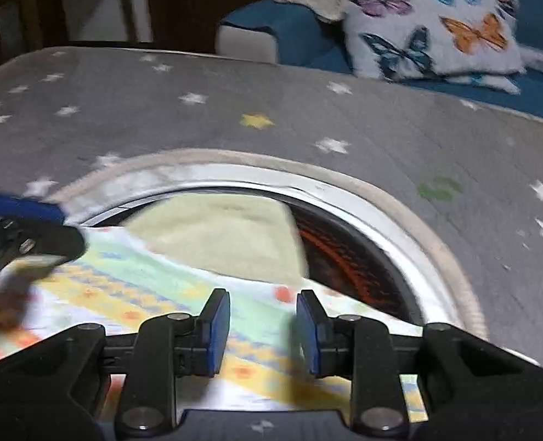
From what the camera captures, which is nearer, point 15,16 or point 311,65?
point 311,65

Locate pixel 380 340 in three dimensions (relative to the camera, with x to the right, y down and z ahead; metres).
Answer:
(0.025, 0.027, 0.087)

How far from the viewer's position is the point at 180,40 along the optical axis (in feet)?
7.529

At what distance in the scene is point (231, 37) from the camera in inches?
42.88

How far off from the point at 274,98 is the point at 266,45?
78.6 centimetres

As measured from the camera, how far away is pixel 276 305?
18.2cm

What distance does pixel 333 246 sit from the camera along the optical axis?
23.3cm

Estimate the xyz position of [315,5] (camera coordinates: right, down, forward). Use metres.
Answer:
(0.151, -0.723, 1.233)

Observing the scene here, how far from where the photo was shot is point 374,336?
89mm

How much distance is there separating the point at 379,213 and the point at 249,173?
0.094 meters

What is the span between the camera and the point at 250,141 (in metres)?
0.315

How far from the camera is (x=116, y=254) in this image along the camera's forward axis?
0.660 ft

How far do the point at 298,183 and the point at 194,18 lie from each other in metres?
2.270

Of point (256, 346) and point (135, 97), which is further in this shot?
point (135, 97)

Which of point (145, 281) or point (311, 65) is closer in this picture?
point (145, 281)

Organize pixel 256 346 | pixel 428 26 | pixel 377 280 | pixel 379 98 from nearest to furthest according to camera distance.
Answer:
pixel 256 346
pixel 377 280
pixel 379 98
pixel 428 26

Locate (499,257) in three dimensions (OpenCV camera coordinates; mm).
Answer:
(136, 23, 215)

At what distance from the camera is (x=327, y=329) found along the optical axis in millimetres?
105

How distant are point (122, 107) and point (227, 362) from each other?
301 millimetres

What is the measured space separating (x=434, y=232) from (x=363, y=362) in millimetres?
177

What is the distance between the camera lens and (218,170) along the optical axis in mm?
286

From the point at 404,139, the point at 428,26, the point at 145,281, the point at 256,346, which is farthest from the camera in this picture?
the point at 428,26

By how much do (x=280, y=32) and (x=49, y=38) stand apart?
2.313 m
